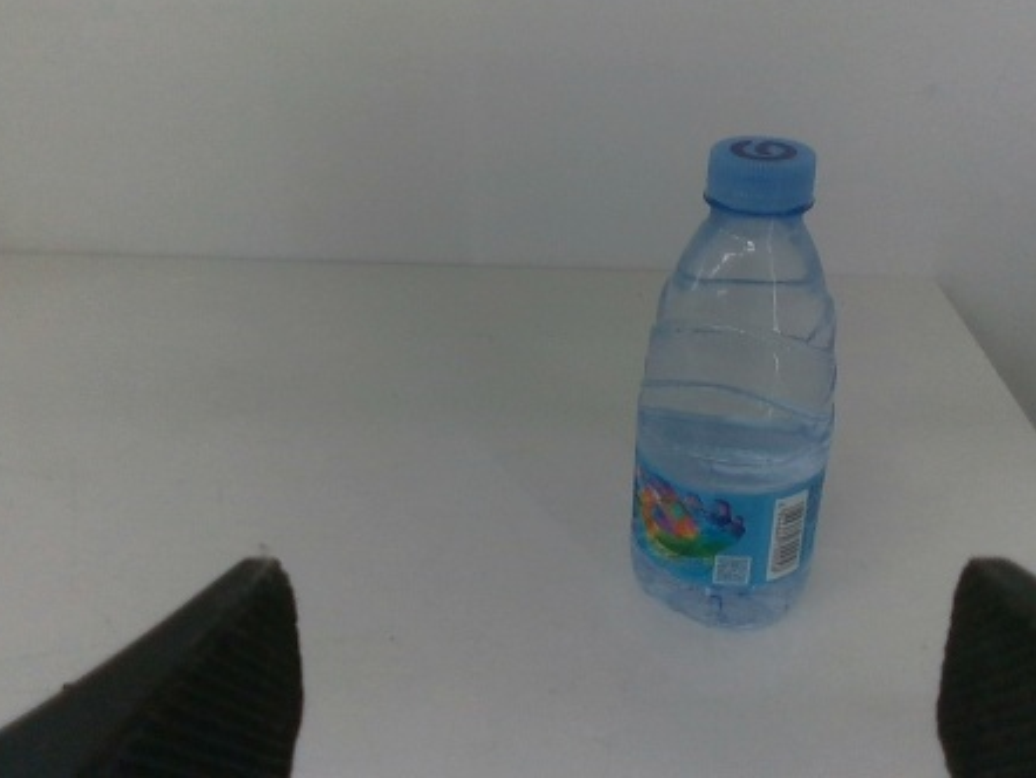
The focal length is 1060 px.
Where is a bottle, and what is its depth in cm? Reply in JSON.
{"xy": [741, 369], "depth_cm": 32.7}
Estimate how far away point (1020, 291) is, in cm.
65.5
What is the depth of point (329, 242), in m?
0.650
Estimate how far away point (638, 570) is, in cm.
38.8
